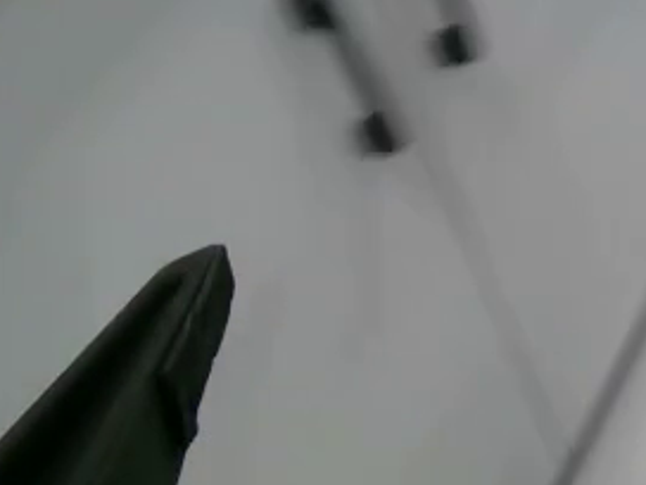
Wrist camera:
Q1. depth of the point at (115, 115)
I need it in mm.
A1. 340 mm

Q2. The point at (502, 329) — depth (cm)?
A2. 58.1 cm

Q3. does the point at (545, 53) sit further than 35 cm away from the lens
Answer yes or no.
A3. Yes

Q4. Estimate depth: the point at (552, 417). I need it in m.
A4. 0.671 m

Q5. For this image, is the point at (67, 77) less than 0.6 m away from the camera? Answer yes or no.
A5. Yes

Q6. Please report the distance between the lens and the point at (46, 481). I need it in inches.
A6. 3.6 in

